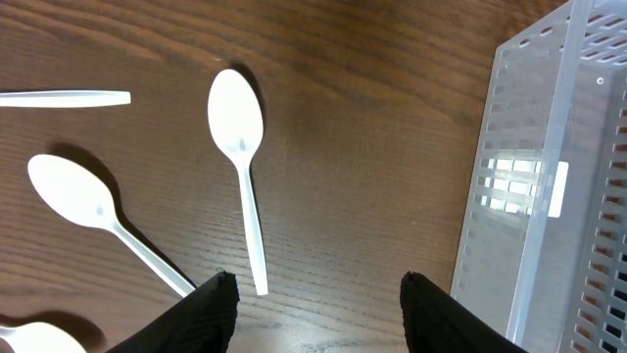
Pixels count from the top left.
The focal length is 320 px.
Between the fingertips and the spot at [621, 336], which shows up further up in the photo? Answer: the fingertips
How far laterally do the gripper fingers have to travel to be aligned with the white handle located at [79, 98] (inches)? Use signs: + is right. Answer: -6.6
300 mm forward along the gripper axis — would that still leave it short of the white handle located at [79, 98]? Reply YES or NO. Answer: NO
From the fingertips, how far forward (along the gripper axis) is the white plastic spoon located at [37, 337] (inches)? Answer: 3.4
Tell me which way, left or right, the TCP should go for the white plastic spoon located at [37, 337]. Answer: left
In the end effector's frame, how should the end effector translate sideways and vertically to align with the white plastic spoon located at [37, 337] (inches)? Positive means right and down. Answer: (-8.2, 5.5)
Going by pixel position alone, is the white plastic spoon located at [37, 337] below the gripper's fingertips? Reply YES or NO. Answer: YES
